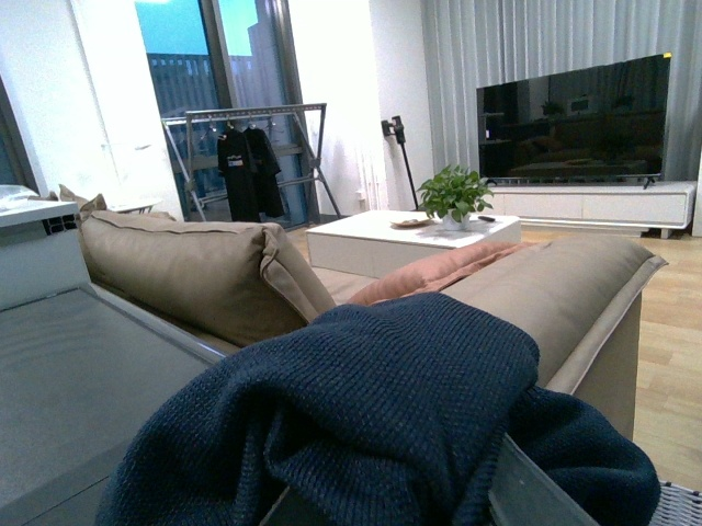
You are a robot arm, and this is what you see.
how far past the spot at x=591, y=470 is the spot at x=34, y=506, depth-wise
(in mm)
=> 116
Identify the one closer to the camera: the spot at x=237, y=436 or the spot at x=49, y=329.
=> spot at x=237, y=436
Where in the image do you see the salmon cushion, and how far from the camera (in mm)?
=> x=439, y=275, 1015 millimeters
